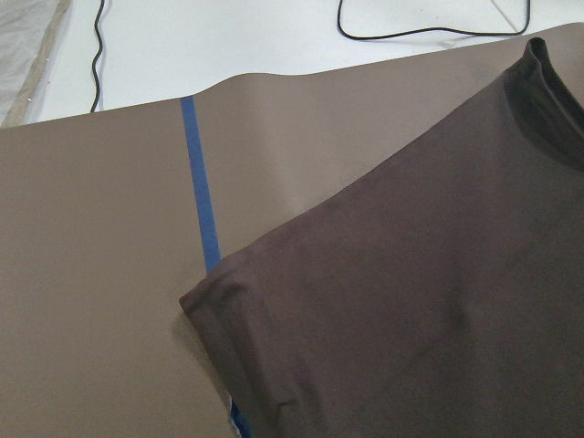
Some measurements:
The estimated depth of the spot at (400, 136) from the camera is 31 centimeters.
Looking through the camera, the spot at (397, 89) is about 34 centimeters away.
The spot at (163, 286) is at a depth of 26 centimeters.
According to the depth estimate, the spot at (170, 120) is 32 centimeters from the camera.
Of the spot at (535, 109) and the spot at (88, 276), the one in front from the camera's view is the spot at (88, 276).
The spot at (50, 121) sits 33 centimeters from the camera.
